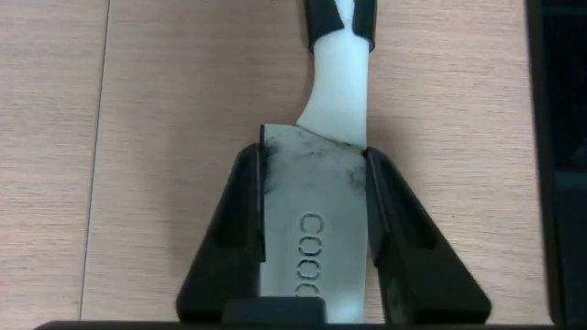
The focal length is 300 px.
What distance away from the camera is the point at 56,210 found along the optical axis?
0.137 meters

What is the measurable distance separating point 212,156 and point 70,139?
0.068 metres

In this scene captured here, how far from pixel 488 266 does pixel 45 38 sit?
9.70 inches

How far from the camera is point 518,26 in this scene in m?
0.160

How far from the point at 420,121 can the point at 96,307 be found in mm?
177

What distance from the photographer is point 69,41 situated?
5.92 inches

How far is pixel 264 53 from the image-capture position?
156 millimetres

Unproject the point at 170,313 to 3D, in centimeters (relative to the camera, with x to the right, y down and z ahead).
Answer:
(-5.4, 6.8, 13.3)

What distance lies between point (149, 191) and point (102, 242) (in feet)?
0.101

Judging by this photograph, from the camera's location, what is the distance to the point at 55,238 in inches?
5.33

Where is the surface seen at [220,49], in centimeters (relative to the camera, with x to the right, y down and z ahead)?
(-3.7, -5.9, 15.5)

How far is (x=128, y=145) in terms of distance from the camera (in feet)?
0.473

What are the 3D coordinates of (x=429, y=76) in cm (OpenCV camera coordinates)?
(7.3, -4.6, 15.9)

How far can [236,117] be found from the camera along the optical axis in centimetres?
15.0

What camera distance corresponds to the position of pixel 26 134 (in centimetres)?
14.2

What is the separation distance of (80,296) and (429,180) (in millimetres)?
172

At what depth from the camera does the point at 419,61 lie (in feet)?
0.522
